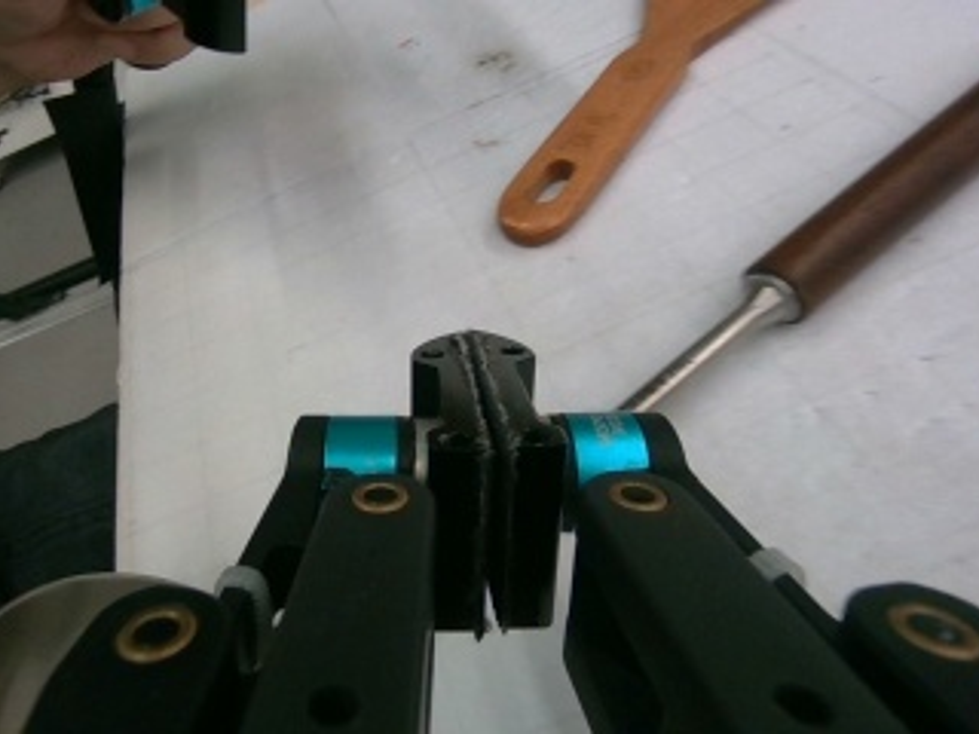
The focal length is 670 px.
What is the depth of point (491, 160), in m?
0.231
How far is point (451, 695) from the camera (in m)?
0.130
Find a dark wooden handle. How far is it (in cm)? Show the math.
Position in the image: (858, 221)
Opposite edges: (894, 150), (935, 200)
Apparent size = sqrt((935 - 894)^2 + (200 - 150)^2) = 65 px
Physical size ≈ 1.5 cm
Depth = focal length * physical size / apparent size = 670 * 1.5 / 65 = 15.5 cm
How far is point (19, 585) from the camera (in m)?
0.264
